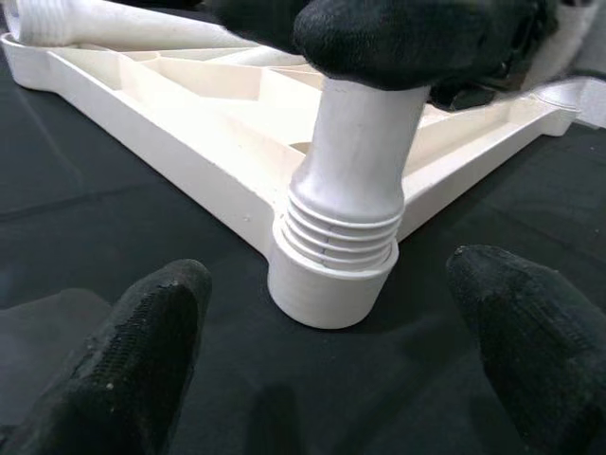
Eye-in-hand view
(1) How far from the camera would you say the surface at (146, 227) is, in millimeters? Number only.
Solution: 218
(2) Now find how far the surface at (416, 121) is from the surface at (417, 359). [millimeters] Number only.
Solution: 102
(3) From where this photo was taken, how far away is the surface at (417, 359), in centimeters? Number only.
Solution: 16.8
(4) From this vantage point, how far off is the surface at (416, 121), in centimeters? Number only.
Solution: 13.1
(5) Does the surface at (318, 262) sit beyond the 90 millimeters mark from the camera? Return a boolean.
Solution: true
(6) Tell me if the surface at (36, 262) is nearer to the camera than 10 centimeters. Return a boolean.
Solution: false
